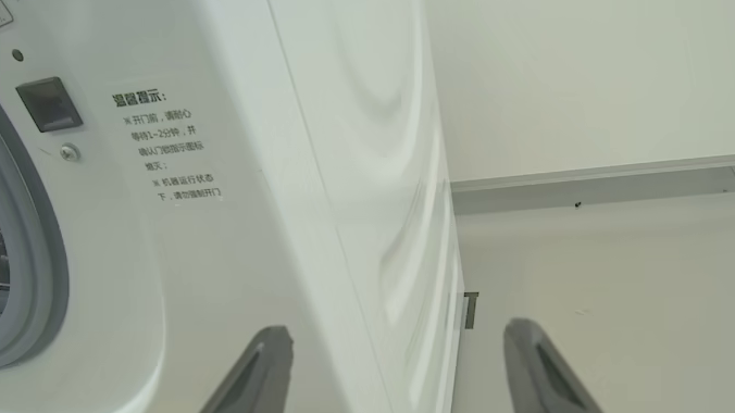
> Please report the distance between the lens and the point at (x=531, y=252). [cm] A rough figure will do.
Around 89 cm.
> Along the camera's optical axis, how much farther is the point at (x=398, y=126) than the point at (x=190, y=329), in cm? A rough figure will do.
Depth difference is 18 cm.
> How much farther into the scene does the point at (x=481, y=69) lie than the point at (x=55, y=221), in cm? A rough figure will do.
Around 57 cm, I think.
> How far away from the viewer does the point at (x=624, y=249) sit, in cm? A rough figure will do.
About 85 cm from the camera.
